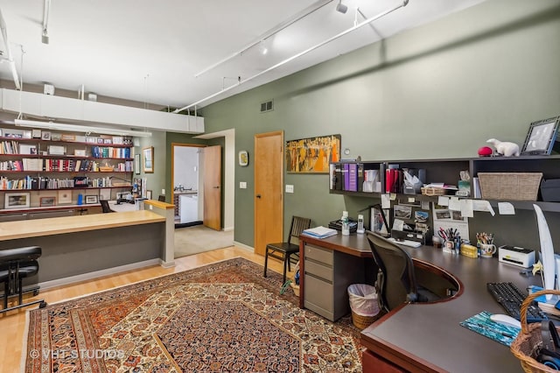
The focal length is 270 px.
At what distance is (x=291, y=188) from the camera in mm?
4059

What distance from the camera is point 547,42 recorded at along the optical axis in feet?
6.68

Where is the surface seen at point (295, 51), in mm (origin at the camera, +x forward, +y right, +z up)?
(3320, 187, 1654)

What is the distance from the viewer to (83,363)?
79.3 inches

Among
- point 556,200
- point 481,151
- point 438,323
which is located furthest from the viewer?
point 481,151

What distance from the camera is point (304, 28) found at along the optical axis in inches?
110

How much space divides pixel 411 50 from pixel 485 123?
3.36ft

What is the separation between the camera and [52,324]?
2.49 meters

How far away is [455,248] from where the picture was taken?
7.58 ft

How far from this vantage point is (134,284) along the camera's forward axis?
340 centimetres

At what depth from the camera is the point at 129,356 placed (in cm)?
209

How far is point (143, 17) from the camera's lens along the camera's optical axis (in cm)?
265

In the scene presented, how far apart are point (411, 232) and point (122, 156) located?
6967mm

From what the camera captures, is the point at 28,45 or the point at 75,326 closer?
the point at 75,326

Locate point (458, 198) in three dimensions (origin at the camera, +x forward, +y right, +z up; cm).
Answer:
(224, 148, -10)

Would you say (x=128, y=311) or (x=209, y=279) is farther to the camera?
(x=209, y=279)

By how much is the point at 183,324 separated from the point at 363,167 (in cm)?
236

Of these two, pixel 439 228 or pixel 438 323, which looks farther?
pixel 439 228

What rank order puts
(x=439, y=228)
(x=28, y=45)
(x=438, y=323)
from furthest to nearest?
(x=28, y=45), (x=439, y=228), (x=438, y=323)

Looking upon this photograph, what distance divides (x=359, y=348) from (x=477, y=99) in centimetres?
234

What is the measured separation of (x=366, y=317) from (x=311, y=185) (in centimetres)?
182

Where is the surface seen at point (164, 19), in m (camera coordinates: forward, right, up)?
(2.69, -1.14, 1.65)

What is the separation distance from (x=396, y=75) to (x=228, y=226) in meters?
4.96
